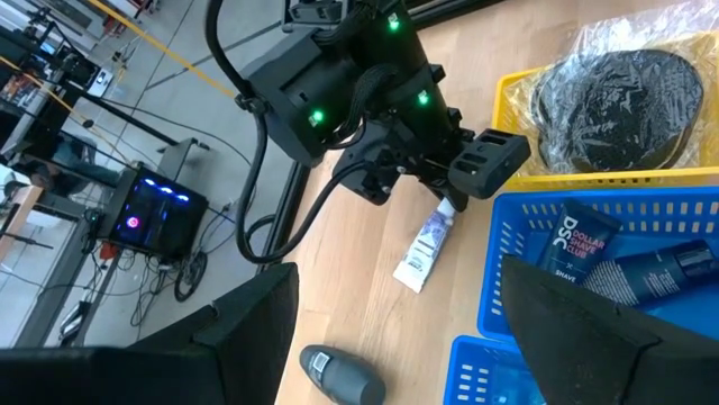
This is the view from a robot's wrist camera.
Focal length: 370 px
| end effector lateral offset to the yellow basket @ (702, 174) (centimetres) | right by 19.9 |
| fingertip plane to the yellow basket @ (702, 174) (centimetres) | 11.9 |
